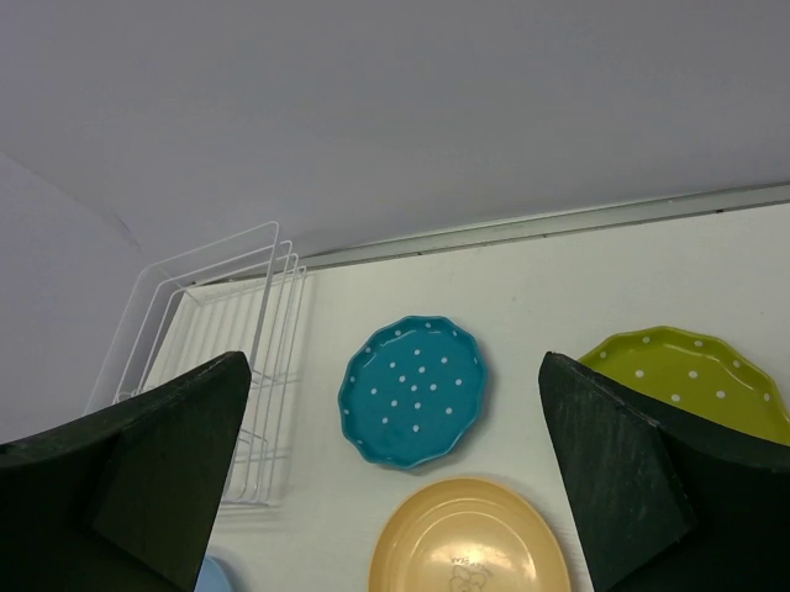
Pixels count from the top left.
1. Are my finger tips less than 40 inches off from the yellow plate located at (464, 535)?
Yes
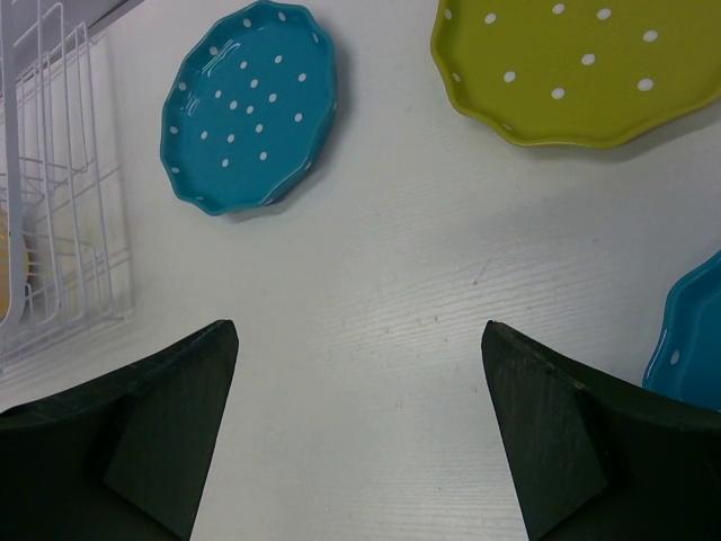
2. Are my finger tips less than 8 inches off from the blue plate located at (249, 109)?
No
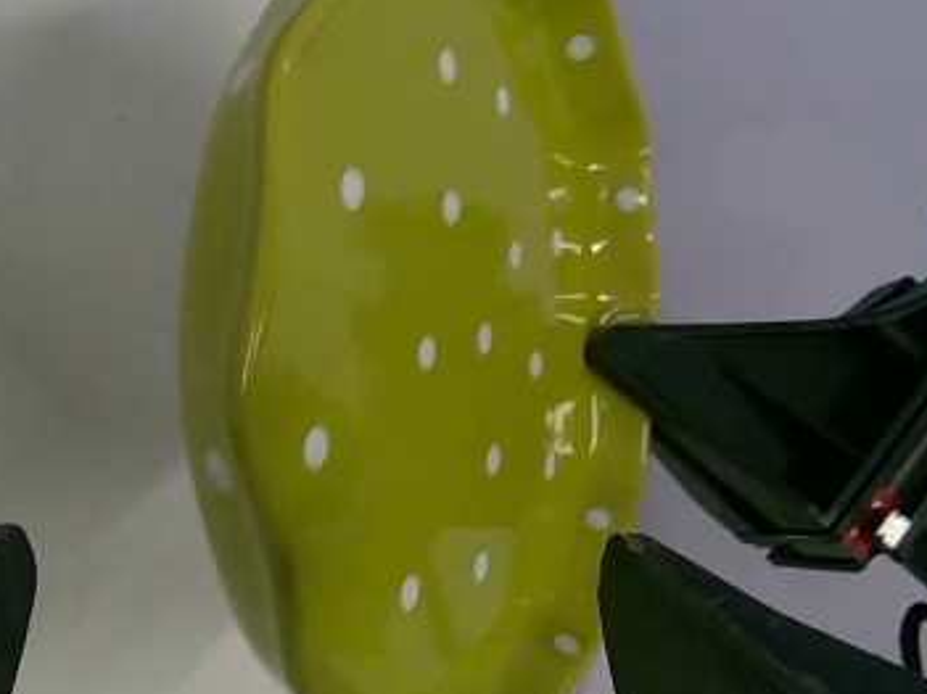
3. Are my finger tips less than 2 inches off from the lime green dotted plate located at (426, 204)?
No
